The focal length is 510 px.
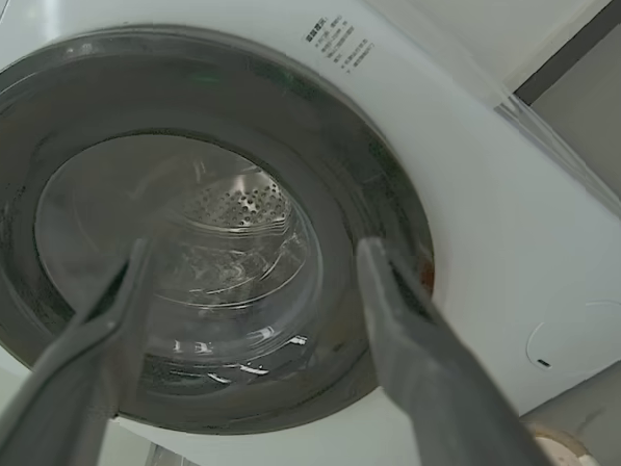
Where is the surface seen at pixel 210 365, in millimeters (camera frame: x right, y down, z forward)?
(-124, 163, 625)

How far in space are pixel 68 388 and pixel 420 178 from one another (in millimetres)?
421

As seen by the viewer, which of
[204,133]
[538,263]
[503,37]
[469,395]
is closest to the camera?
[469,395]

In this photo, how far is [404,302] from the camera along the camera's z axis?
0.312 feet

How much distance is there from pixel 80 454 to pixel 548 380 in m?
0.645

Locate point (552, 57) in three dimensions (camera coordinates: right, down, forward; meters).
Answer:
(0.443, -0.324, 0.997)

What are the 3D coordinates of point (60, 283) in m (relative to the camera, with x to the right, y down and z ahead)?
(-0.287, 0.058, 0.561)

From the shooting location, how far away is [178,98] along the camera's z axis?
393 mm

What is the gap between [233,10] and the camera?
1.264 ft

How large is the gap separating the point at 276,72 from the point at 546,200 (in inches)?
10.76

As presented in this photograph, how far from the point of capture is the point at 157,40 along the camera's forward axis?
0.356 m

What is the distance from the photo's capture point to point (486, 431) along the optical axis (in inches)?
2.87

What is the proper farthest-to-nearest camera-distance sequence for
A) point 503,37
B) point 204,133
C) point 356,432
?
point 503,37 > point 356,432 > point 204,133

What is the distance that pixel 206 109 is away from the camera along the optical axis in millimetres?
401

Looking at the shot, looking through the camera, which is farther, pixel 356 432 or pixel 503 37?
pixel 503 37

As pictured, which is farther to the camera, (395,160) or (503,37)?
(503,37)

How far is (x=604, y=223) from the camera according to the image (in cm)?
50.0

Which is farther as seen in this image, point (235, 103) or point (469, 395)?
point (235, 103)

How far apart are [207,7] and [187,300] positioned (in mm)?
368

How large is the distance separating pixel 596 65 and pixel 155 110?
868mm

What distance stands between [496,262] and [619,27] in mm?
699

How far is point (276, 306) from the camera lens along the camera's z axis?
24.00 inches

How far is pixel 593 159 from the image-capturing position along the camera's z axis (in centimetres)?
84.8
